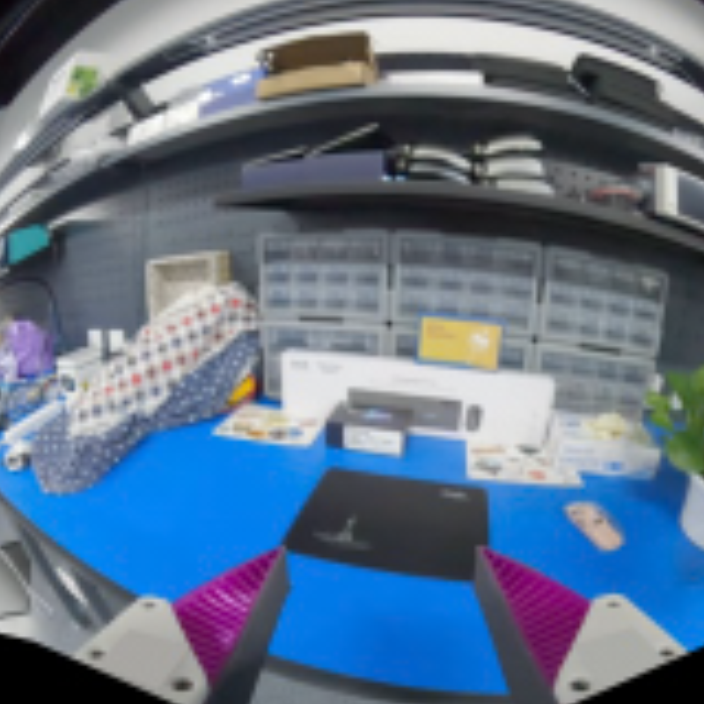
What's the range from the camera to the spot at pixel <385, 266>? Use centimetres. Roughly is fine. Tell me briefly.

The estimated depth of the spot at pixel <385, 266> from the camera is 74 cm.

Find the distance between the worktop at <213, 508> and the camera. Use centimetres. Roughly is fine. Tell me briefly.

The depth of the worktop at <213, 508> is 51 cm.

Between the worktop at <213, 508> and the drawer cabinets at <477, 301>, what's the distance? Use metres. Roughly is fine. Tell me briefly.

The distance of the worktop at <213, 508> from the drawer cabinets at <477, 301> is about 0.59 m.

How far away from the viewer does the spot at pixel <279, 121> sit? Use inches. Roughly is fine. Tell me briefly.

In this image, the depth of the spot at pixel <279, 121> is roughly 30 in.

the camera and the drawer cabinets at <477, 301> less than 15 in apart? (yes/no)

no

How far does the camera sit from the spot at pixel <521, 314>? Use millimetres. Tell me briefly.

Seen from the camera, the spot at pixel <521, 314> lies at a depth of 686 mm.

